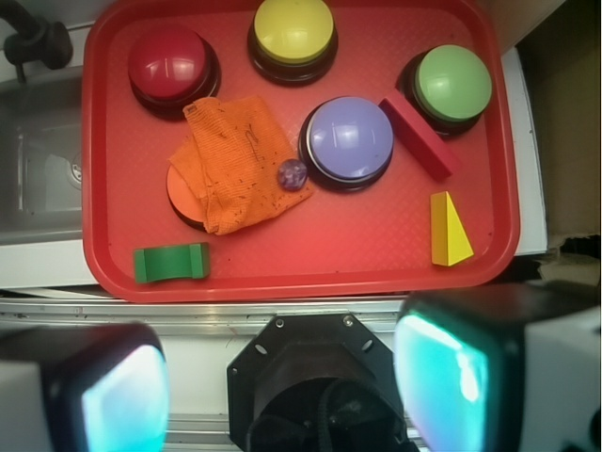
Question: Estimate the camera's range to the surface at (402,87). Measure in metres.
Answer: 0.287 m

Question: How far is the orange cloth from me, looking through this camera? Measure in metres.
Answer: 0.242 m

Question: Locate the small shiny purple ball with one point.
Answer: (293,173)

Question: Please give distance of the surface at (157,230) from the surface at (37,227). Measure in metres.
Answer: 0.119 m

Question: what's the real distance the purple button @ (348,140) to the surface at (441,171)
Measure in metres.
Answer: 0.093 m

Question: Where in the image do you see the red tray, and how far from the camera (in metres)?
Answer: (283,255), 0.286 m

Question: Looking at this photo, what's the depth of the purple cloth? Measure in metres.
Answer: not in this picture

